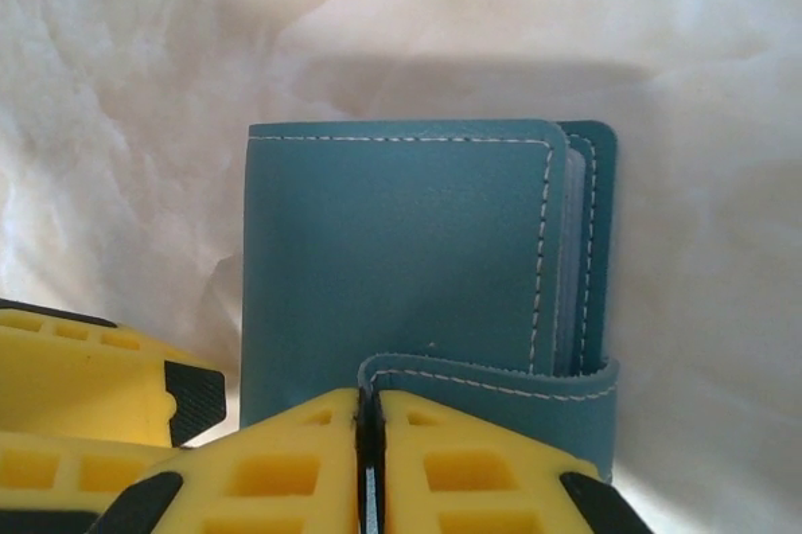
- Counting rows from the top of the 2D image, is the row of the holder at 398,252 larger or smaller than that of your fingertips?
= Smaller
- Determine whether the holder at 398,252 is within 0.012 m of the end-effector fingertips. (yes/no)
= No
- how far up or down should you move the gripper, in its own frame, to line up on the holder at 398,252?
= Up: 0.025 m
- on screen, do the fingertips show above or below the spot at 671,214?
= Below
